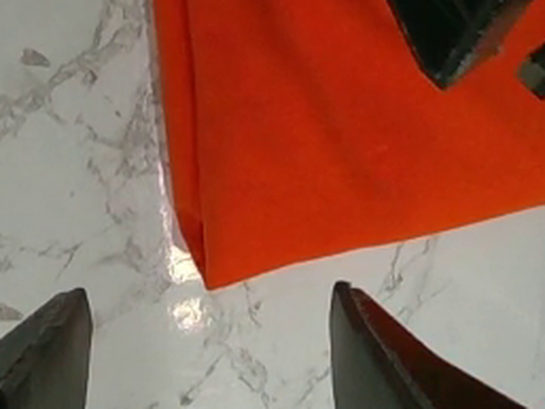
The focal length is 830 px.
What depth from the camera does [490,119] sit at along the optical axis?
30.4 centimetres

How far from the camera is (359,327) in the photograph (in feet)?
0.40

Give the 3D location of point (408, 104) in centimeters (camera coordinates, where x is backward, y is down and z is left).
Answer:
(-28.9, -3.4, -4.6)

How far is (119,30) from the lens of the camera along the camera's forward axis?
265 millimetres

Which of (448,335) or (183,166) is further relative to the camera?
(448,335)

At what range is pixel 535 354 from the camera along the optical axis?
1.317 feet

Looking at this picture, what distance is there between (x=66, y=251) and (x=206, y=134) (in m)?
0.07

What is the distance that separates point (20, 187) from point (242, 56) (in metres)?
0.09

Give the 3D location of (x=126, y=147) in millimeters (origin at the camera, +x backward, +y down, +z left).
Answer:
(-280, -19, 50)

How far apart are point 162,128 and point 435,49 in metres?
0.11

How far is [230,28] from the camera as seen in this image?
25.8 centimetres

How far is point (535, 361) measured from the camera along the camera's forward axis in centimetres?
40.3

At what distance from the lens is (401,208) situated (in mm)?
304

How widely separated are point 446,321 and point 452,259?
0.03m

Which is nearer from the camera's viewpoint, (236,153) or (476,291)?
(236,153)

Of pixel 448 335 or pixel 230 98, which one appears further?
pixel 448 335

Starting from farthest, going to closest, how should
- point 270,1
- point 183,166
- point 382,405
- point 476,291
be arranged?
1. point 476,291
2. point 183,166
3. point 270,1
4. point 382,405

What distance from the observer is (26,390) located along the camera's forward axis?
3.78 inches

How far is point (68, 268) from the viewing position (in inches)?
11.35

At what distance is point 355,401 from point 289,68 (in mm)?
164

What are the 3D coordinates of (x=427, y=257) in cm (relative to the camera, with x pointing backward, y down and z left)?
(-35.1, 2.2, -6.4)

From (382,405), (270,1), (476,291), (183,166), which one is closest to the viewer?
(382,405)
